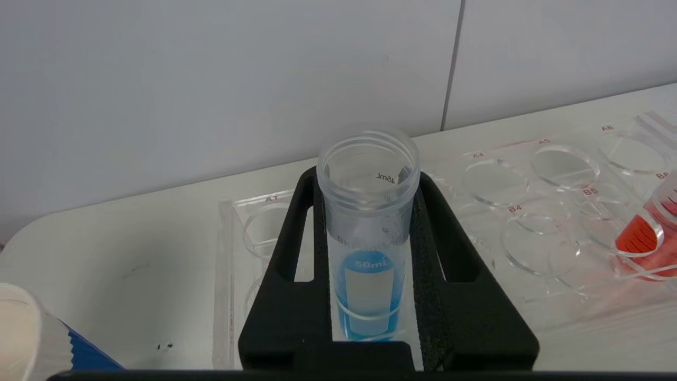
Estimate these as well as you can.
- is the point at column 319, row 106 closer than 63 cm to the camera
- yes
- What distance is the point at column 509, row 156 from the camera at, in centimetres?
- The depth is 28.5 cm.
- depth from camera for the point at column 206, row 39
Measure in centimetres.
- 21.8 cm from the camera.
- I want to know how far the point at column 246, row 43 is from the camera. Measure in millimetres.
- The camera is 225 mm from the point at column 246, row 43.
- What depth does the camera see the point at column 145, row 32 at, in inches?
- The depth is 8.2 in.
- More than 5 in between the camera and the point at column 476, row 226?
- yes
